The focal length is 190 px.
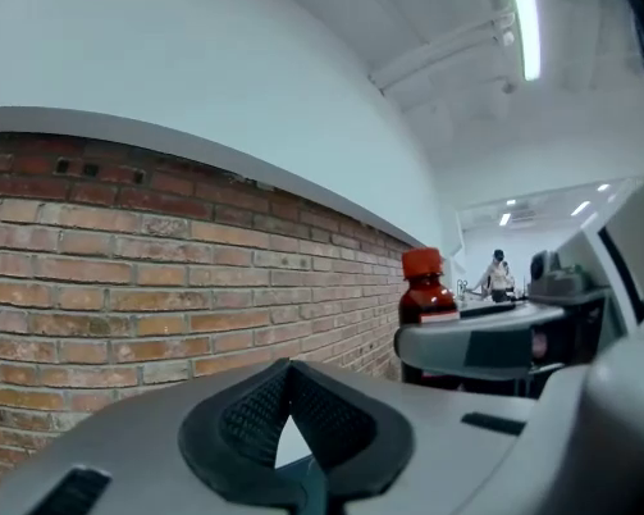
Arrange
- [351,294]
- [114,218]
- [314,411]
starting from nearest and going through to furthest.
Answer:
[314,411] < [114,218] < [351,294]

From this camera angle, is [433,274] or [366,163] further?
[366,163]

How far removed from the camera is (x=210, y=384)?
2.45 inches

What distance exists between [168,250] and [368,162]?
0.866 metres

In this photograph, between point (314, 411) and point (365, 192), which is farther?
point (365, 192)

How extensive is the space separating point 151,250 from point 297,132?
1.675 ft

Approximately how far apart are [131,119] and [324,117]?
0.618 metres

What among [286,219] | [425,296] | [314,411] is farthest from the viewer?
[286,219]

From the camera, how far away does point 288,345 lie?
59.2 cm

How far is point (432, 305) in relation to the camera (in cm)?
11.9

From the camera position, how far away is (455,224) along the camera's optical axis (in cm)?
251.3

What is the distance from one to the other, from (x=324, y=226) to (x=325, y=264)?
6.26 inches

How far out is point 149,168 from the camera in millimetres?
333

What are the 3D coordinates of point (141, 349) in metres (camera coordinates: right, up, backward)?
(-0.387, -0.202, -0.285)

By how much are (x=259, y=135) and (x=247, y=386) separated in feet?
1.702

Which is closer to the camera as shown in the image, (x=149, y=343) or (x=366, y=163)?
(x=149, y=343)

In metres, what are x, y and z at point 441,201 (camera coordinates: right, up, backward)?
(1.750, 0.809, -2.639)

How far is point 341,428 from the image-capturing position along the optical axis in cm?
6.3

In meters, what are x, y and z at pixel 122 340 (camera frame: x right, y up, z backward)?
(-0.415, -0.176, -0.257)

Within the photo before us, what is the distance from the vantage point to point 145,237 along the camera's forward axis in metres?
0.324

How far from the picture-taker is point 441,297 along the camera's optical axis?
0.397ft

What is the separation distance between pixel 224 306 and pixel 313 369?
1.450ft

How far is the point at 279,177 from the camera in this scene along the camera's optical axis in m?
0.519
